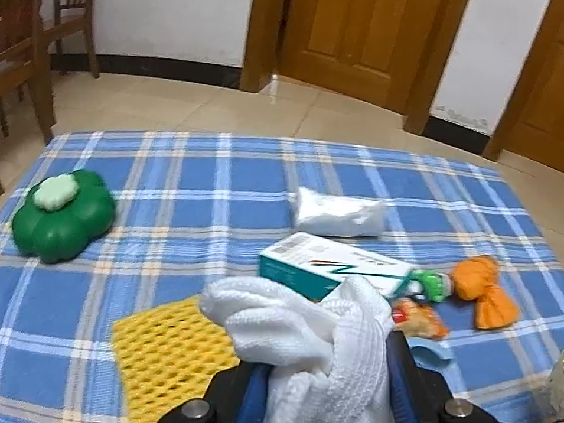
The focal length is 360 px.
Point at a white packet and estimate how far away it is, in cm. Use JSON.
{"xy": [338, 213], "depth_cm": 28.2}
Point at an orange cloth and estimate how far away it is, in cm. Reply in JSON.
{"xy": [486, 293], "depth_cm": 26.1}
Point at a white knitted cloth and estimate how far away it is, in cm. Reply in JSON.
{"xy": [320, 346], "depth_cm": 9.6}
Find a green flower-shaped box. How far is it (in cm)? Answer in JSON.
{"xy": [61, 223], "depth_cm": 21.1}
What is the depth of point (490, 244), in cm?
33.1
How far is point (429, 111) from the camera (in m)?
1.687
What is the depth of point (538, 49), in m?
1.350
